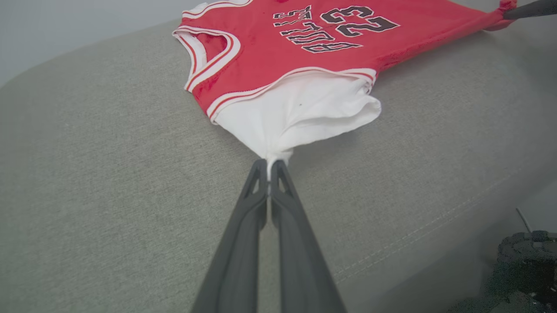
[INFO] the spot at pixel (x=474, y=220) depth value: 180 millimetres
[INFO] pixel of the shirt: (x=279, y=56)
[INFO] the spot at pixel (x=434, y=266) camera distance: 168 millimetres
